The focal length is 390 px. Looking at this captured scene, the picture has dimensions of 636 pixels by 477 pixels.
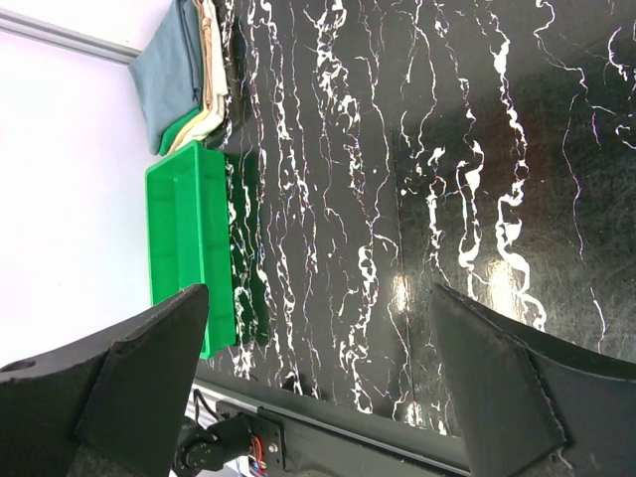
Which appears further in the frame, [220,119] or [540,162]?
[220,119]

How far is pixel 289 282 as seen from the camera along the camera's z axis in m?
0.575

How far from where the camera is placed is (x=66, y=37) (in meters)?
0.772

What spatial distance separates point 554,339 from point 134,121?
3.137 feet

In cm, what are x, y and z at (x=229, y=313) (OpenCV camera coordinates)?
(-16.2, 12.3, 67.9)

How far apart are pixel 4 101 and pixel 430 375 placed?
0.861 m

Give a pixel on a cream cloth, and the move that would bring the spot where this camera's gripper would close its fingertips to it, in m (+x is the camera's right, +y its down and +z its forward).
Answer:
(209, 60), offset (-0.201, -0.348, 0.545)

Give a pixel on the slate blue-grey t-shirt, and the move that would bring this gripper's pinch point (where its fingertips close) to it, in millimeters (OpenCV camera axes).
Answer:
(168, 71), offset (-285, -340, 570)

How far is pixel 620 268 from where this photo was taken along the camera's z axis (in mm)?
289

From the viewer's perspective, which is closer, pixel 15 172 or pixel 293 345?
pixel 293 345

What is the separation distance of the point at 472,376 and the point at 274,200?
513mm

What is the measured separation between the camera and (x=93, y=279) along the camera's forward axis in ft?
2.578

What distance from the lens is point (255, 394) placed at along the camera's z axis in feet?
2.131

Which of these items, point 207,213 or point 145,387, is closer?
point 145,387

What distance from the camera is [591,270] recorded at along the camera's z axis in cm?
30.2

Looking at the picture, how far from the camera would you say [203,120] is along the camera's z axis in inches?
27.51

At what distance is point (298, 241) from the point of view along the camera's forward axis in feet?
1.836

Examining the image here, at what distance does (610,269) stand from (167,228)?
2.546 feet

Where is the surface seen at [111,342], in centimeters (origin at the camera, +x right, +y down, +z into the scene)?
(-4.9, 2.3, 9.0)
